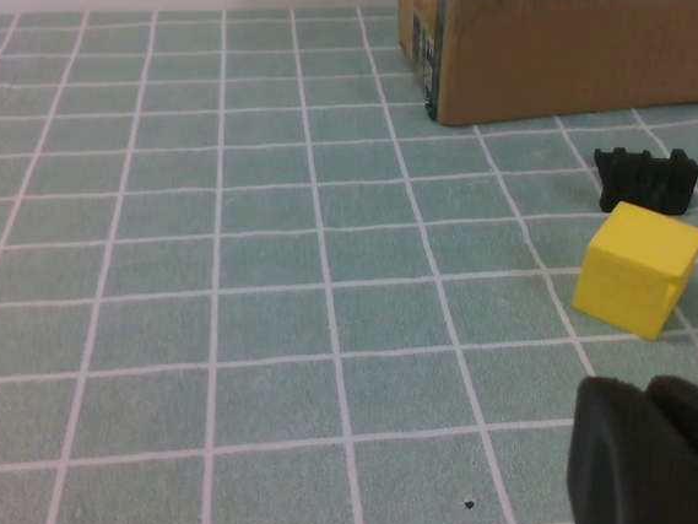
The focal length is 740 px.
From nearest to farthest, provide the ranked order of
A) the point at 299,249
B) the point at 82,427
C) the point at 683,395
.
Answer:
the point at 683,395 → the point at 82,427 → the point at 299,249

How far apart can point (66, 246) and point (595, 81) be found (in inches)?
11.99

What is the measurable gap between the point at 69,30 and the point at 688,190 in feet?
1.401

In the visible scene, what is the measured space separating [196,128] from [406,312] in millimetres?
193

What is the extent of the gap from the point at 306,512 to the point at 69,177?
242mm

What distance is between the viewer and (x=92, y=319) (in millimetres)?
322

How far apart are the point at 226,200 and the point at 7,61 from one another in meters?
0.224

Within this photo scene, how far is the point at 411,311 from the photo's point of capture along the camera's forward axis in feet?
1.075

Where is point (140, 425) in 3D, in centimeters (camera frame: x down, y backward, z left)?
(6.1, -27.9, 7.8)

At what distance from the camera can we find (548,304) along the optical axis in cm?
33.1

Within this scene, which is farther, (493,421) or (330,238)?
(330,238)

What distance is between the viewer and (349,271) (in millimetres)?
347

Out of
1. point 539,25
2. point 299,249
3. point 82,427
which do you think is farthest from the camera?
point 539,25

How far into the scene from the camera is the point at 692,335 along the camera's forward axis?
0.316m

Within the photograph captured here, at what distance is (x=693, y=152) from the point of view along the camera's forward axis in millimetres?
426

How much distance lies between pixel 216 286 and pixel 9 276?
0.095 m

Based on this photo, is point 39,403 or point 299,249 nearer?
point 39,403

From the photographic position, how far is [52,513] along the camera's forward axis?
25.1 centimetres

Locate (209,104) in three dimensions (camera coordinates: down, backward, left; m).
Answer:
(-0.097, -0.466, 0.087)

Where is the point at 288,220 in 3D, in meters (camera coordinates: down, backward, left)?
(-0.021, -0.377, 0.030)

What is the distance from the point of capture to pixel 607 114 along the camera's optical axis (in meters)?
0.456

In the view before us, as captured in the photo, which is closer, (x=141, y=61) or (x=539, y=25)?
(x=539, y=25)

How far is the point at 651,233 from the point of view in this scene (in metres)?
0.306
